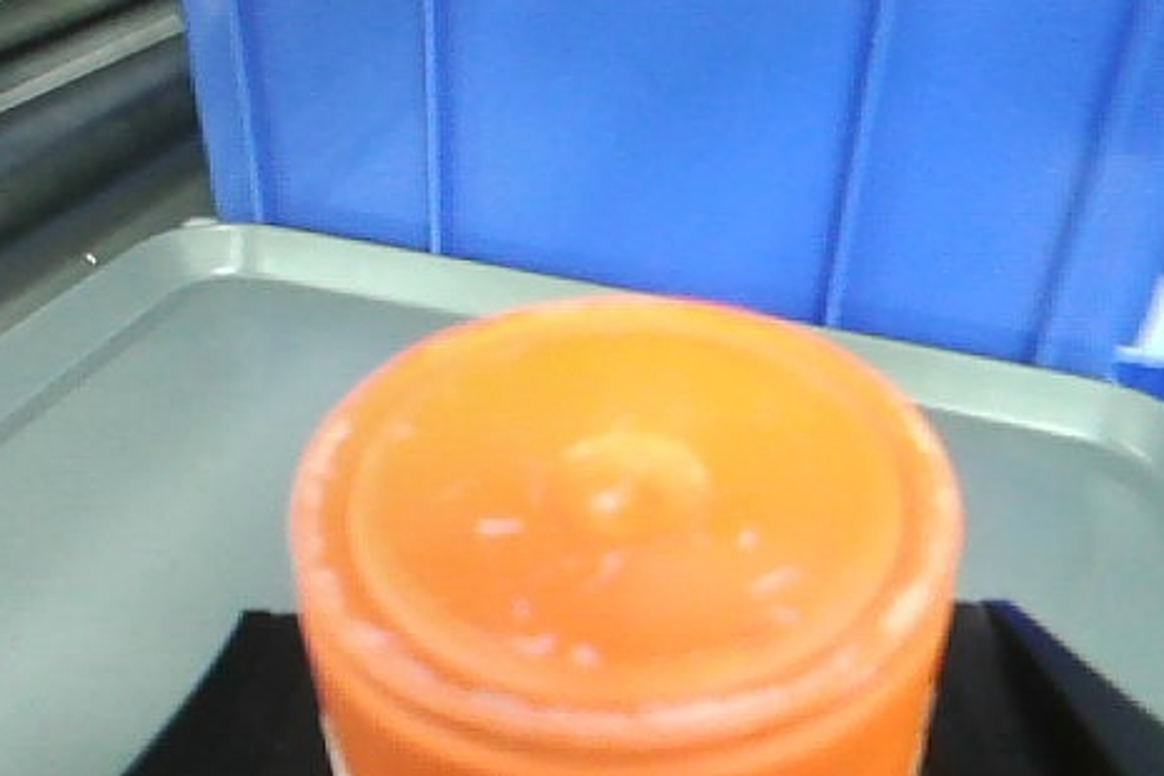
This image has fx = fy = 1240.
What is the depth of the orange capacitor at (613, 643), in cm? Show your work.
Real size ≈ 4.0 cm
Edges: (304, 643), (944, 643)
Size in the image = 944 − 304 = 640 px
Depth = focal length × real size ÷ size in the image = 1240 × 4.0 ÷ 640 = 7.8 cm
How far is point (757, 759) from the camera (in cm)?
7.2
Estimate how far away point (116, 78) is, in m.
0.559
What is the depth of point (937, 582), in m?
0.078
